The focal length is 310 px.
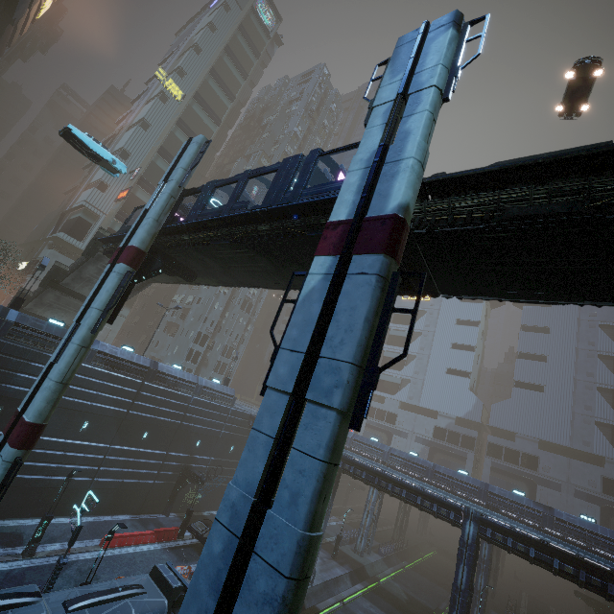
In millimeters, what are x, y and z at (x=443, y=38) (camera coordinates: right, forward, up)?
(4109, 9227, 8059)

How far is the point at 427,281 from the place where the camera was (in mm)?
11195

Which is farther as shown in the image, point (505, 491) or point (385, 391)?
point (385, 391)

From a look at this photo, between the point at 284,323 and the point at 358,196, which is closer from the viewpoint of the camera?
the point at 358,196

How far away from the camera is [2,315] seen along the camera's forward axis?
22.3 meters

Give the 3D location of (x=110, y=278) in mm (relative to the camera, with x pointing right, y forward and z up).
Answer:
(-9856, 15422, 1422)

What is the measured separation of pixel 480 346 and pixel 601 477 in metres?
29.7

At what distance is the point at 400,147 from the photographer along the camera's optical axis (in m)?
8.06

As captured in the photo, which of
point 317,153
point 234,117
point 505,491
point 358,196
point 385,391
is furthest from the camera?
point 385,391

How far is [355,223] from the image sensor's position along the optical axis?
7488mm

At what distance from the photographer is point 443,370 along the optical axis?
68.8 m

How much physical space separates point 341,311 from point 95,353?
2806 cm

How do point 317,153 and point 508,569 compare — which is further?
point 508,569

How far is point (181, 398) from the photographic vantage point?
108 ft

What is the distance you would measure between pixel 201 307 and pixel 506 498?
4854cm

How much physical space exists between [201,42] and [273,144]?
1982 centimetres

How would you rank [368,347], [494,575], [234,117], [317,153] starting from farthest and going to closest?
[234,117] > [494,575] > [317,153] > [368,347]

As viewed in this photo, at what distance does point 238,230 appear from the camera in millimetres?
13406

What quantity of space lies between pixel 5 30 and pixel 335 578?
77974 mm

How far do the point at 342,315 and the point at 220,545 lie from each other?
497cm

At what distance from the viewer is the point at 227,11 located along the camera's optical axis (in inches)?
2211

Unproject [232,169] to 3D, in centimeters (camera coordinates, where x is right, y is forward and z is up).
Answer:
(-1533, 6331, 2839)

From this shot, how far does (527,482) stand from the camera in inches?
2098
